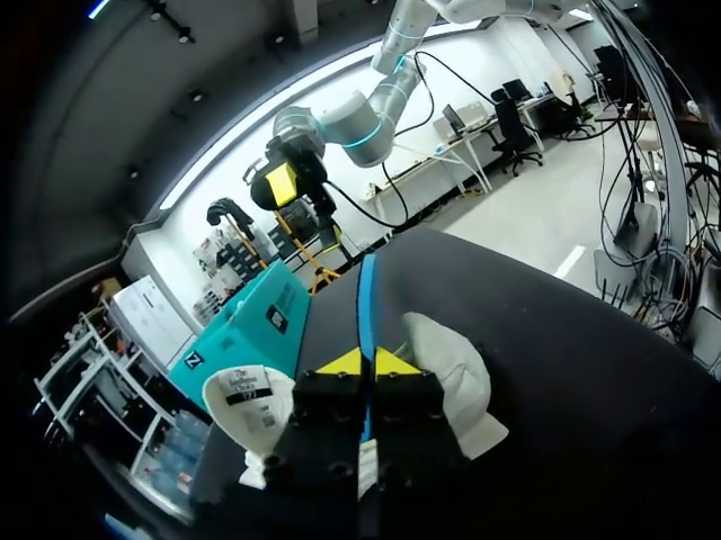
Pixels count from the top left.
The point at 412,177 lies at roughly 304.7 cm from the camera.
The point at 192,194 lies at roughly 283.0 cm from the camera.
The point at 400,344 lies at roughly 30.6 cm from the camera.
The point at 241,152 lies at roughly 274.9 cm from the camera.
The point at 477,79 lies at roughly 261.6 cm from the camera.
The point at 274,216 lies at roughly 280.8 cm from the camera.
